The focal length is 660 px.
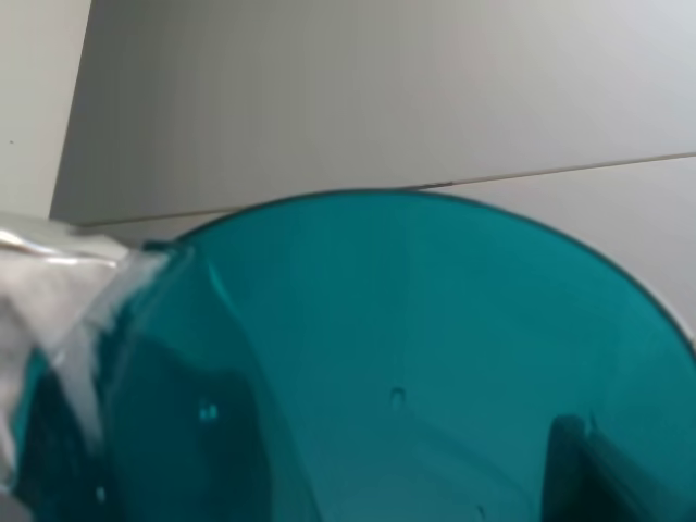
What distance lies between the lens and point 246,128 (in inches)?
20.83

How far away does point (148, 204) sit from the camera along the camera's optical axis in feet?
1.67

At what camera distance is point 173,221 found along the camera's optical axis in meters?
0.51

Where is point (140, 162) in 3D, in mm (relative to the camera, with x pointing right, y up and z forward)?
(-165, 78, 523)

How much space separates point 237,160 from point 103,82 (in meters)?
0.14

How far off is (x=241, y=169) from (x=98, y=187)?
4.42 inches

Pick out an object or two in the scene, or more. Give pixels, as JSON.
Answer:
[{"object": "teal cup", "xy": [413, 358]}]

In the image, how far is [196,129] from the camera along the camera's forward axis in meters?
0.53

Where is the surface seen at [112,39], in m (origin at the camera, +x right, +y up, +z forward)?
(-0.204, 0.191, 0.575)

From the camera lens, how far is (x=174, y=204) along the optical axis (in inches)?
19.97

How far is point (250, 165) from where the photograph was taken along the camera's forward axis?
515 millimetres

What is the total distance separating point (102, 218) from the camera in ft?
1.67

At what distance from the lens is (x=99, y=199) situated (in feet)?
1.69

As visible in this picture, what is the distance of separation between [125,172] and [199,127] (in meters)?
0.07

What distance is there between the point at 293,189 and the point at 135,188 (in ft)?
0.40
